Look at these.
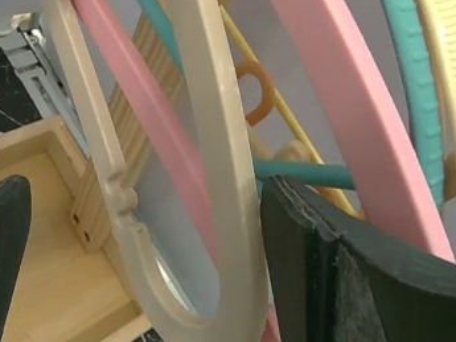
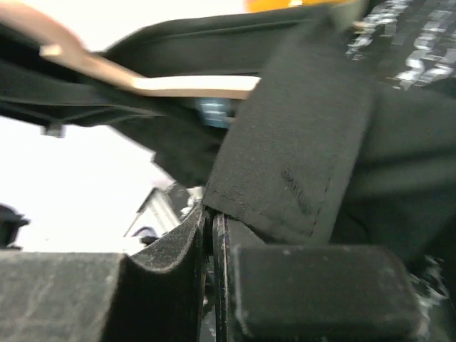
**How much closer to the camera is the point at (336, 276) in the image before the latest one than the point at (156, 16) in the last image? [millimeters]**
535 millimetres

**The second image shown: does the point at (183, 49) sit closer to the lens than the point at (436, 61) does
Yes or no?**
Yes

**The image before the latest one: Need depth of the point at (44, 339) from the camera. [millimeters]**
About 479 millimetres

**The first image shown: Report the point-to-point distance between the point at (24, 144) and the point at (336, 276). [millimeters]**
About 478 millimetres

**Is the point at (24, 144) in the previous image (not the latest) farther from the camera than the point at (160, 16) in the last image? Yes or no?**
No

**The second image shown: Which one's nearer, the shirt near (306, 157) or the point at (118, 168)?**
The shirt near (306, 157)

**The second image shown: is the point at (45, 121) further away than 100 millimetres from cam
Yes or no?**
Yes

